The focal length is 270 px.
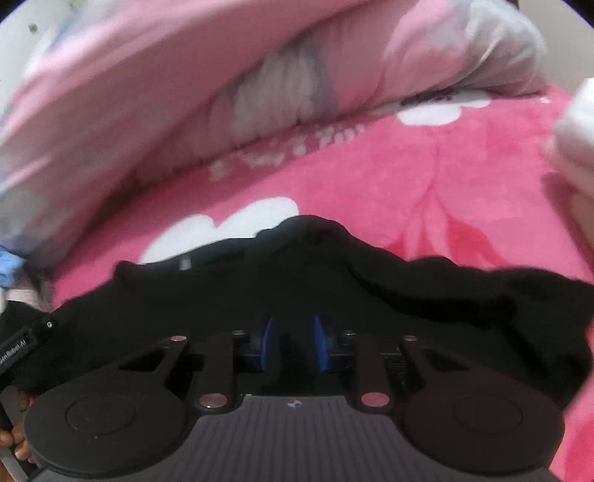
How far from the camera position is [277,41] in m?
0.245

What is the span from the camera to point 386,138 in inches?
10.25

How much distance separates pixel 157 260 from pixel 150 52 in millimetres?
203

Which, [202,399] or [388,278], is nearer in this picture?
[202,399]

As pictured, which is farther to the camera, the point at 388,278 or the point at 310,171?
the point at 310,171

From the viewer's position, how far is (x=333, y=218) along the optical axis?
0.217m

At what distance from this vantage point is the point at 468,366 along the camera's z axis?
0.062 meters

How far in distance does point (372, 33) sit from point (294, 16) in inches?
3.60

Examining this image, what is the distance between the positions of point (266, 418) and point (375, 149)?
0.858 ft

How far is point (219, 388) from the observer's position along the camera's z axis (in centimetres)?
6.0

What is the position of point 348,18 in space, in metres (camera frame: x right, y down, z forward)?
(0.061, -0.267, 0.226)

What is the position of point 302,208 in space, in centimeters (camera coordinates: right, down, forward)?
(0.6, -3.8, 23.4)

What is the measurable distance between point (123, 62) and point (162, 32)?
0.044 meters

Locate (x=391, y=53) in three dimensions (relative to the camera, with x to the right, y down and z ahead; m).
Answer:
(0.116, -0.238, 0.251)

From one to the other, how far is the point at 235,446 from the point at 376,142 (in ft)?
0.926

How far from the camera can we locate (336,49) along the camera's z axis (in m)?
0.250

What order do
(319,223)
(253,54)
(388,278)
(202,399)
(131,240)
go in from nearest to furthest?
(202,399), (388,278), (319,223), (253,54), (131,240)

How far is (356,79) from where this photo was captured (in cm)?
27.9

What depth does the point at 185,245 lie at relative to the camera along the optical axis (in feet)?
0.831

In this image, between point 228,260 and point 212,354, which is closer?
point 212,354

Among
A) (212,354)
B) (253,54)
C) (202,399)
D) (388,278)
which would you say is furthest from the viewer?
(253,54)

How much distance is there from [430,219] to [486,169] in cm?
8.9

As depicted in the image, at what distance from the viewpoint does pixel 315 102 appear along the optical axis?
301 millimetres
